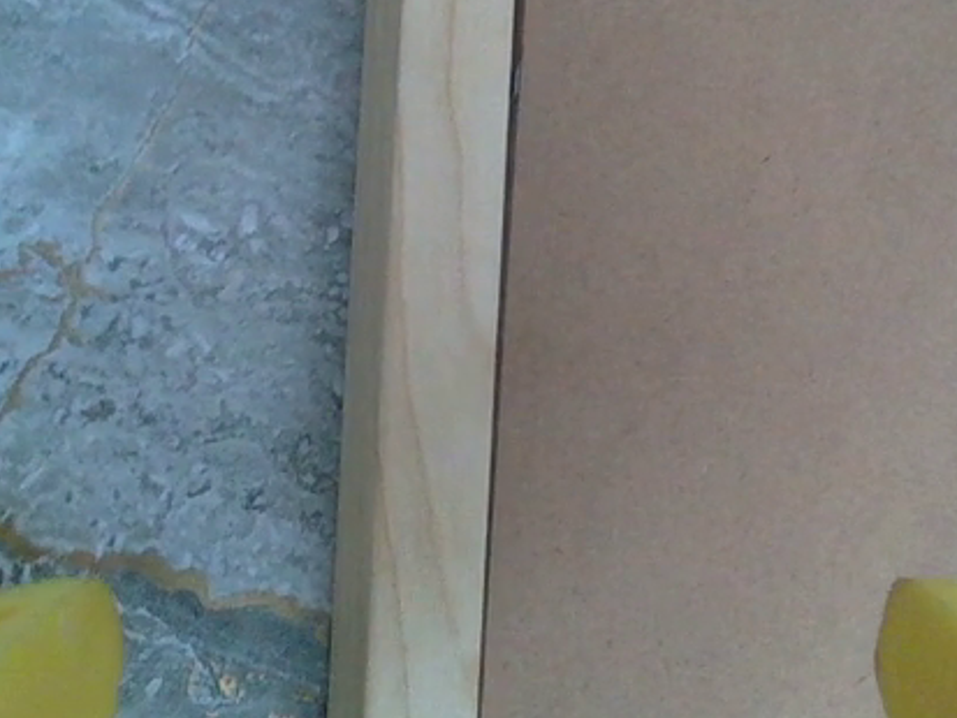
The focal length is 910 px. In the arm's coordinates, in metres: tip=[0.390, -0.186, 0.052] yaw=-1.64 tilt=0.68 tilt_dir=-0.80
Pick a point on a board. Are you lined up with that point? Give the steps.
Board: pixel (846, 193)
Spot straight below the gripper: (432, 589)
Offset right in the image ~ 0.090 m
Offset up in the image ~ 0.056 m
Image right, in the arm's axes = (cos(yaw), sin(yaw)) = (cos(-1.64), sin(-1.64)) = (-0.069, -0.998)
Image up, in the arm's axes = (-sin(yaw), cos(yaw)) = (0.998, -0.069)
Move = offset right * image right + offset up * image up = 0.090 * (-0.069, -0.998) + 0.056 * (0.998, -0.069) = (0.050, -0.094) m
New position = tip + move = (0.390, -0.186) + (0.050, -0.094) = (0.440, -0.280) m
Distance to move = sqrt(0.050**2 + (-0.094)**2) = 0.106 m
Lined up (within 0.02 m)? 0.106 >= 0.02, so no
